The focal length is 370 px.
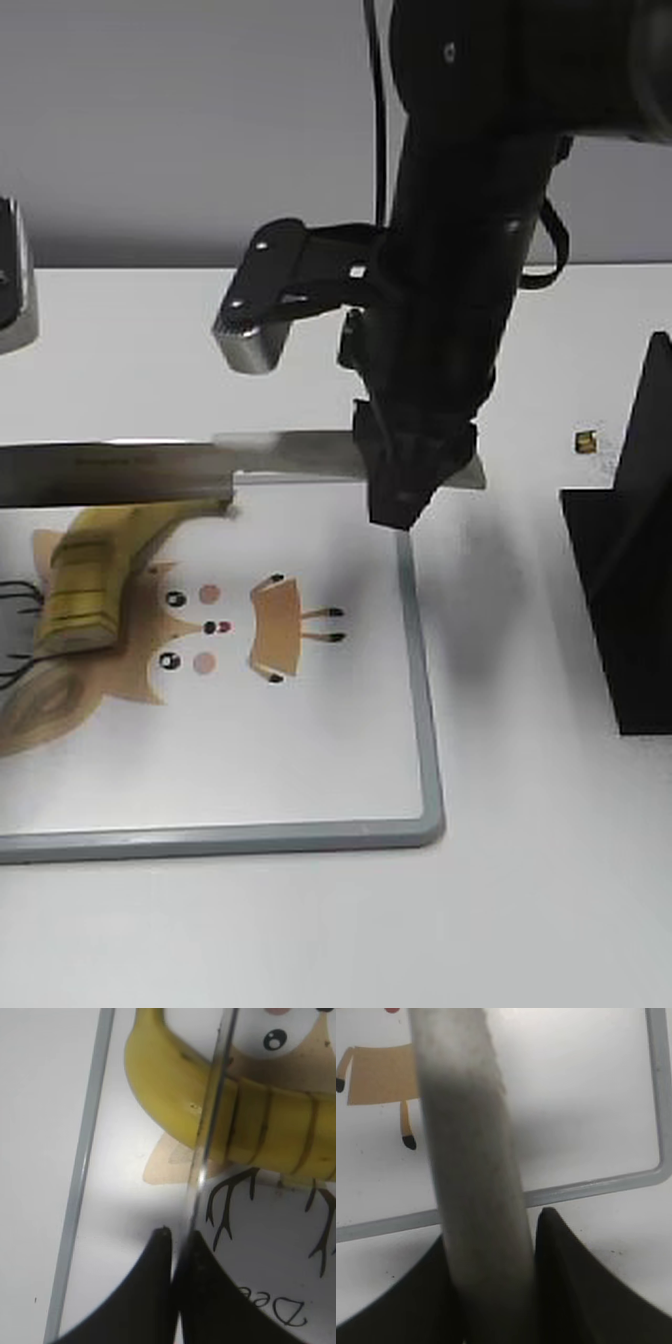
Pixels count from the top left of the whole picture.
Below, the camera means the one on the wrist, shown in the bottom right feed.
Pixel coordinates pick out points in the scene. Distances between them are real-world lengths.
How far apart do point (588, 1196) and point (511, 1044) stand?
8.0 cm

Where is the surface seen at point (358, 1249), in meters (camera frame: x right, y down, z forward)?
(-0.078, 0.039, 0.199)

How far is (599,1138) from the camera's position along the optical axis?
167mm

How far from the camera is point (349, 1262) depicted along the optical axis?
0.20 metres

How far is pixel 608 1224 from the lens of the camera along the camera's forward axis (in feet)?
0.61

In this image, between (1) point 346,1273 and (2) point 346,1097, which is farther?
(1) point 346,1273

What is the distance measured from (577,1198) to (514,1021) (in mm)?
88

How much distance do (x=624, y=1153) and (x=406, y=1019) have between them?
0.370 ft

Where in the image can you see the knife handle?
(470, 1150)

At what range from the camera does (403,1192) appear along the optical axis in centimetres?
18.0

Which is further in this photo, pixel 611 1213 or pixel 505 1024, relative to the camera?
pixel 611 1213

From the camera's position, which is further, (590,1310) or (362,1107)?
(362,1107)

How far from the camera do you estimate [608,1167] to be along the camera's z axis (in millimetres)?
171

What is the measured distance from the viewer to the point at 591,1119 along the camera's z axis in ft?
0.54

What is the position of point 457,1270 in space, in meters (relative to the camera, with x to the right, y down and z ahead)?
(-0.012, 0.025, 0.097)

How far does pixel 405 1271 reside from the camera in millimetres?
201

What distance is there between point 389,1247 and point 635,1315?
15.6 centimetres

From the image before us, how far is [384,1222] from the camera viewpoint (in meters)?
0.19
